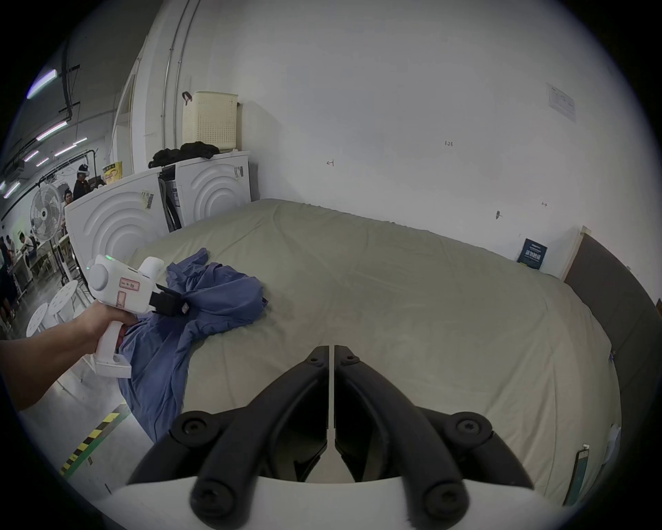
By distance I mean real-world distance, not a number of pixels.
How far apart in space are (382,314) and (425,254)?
39.1 cm

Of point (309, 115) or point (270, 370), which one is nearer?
point (270, 370)

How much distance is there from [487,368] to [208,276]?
677mm

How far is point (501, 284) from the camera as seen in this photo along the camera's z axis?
0.52 m

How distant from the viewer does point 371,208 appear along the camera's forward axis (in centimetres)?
109.4

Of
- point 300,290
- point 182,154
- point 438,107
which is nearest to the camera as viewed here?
point 300,290

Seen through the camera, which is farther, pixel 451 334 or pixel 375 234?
pixel 375 234

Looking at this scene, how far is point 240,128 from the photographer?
1.23 metres

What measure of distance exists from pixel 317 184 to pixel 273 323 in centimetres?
102.9

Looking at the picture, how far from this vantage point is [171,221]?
33.74 inches

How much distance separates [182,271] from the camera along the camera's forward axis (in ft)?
1.57

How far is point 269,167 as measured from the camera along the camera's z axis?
1292 millimetres

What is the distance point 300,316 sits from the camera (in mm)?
395

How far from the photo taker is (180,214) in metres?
0.88

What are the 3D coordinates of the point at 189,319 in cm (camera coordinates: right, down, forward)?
(-30.2, 11.4, 33.6)

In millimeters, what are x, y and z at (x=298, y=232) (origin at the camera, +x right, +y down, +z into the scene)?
(-130, -131, 765)

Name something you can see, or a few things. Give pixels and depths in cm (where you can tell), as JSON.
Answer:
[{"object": "cream basket", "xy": [210, 119], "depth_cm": 93.8}, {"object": "dark headboard", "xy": [615, 304]}, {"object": "shirt", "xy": [223, 304], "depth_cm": 35.1}]

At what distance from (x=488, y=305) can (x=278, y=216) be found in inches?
36.52
